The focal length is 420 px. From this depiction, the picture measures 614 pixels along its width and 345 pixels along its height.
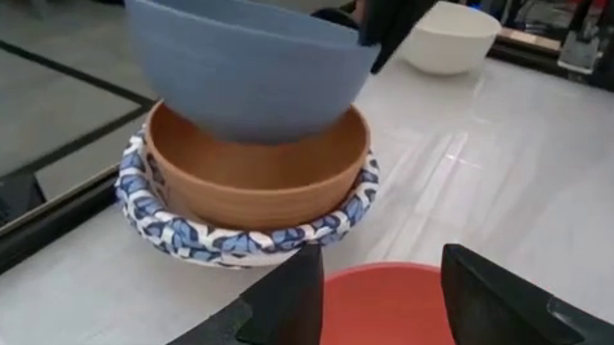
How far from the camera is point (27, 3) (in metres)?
2.743

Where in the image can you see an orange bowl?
(255, 172)

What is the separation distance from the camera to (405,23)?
264mm

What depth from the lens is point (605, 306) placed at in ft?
0.980

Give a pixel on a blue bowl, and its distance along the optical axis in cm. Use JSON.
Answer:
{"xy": [243, 70], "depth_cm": 21.9}

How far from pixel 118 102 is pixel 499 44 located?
1.568 m

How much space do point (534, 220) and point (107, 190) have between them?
14.88 inches

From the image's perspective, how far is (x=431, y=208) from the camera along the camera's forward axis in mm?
384

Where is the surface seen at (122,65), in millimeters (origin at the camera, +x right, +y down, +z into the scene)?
(-884, -514, 2112)

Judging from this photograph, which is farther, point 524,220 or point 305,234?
point 524,220

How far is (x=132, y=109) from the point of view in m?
1.767

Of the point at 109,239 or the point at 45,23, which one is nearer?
the point at 109,239

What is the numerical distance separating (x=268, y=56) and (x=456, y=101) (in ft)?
1.344

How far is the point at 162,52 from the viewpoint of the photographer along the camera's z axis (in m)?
0.225

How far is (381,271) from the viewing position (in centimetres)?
23.1

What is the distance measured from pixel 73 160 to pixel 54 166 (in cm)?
5.3

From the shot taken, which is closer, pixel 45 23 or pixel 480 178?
pixel 480 178

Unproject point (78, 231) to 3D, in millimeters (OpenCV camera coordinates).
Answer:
(-177, 47, 338)

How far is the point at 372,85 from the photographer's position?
0.578m
